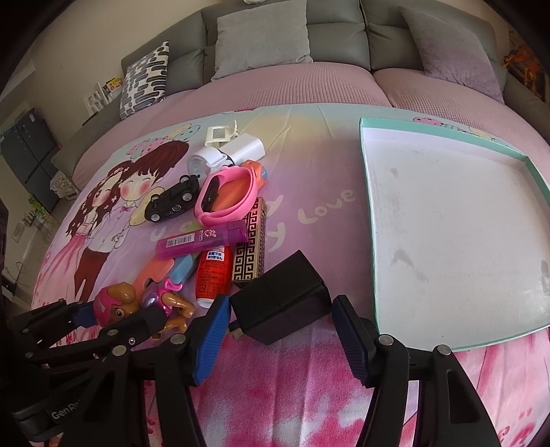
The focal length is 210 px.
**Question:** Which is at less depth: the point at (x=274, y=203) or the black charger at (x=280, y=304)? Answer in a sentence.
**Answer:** The closer one is the black charger at (x=280, y=304).

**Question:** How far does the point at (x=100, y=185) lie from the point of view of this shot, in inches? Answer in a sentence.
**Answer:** I'd estimate 12.7 inches.

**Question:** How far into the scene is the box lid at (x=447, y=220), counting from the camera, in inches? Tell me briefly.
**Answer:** 5.6 inches or so.

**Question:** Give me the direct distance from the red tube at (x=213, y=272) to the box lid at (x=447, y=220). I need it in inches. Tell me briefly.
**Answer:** Close to 7.9 inches.

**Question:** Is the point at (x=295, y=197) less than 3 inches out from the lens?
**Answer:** No.

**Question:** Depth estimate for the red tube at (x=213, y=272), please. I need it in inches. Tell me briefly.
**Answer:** Maybe 6.0 inches.

